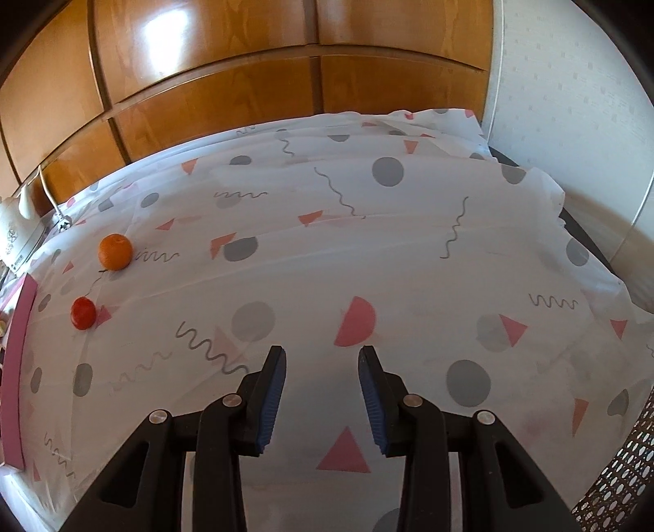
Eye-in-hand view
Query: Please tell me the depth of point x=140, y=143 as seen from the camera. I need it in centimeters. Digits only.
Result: 32.3
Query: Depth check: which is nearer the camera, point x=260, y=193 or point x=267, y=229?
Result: point x=267, y=229
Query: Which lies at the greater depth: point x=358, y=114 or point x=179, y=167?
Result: point x=358, y=114
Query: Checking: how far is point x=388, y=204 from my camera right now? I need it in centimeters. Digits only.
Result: 22.4
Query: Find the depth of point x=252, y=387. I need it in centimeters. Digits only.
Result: 8.5
